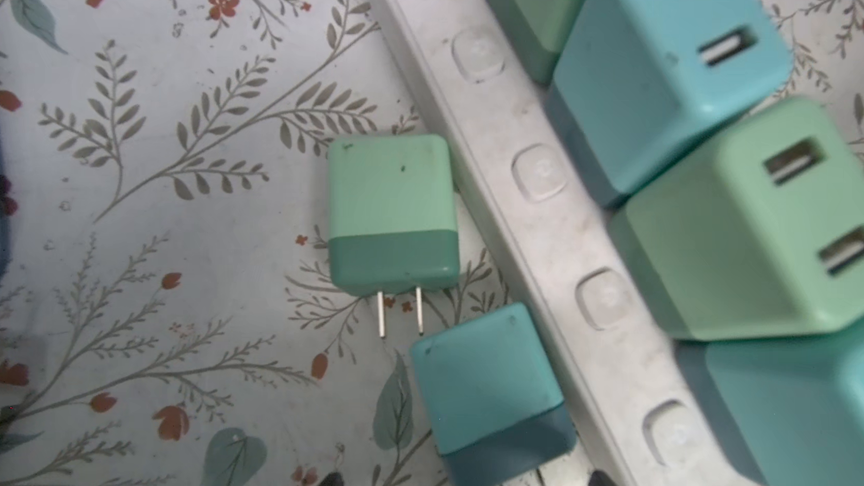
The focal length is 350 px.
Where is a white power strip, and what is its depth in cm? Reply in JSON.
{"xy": [558, 241], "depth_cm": 10.8}
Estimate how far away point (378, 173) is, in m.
0.110
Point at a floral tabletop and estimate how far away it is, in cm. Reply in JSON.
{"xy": [183, 306], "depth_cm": 12.6}
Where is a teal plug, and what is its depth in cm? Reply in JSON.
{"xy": [491, 398], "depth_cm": 10.4}
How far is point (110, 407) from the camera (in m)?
0.121
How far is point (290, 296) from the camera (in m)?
0.129
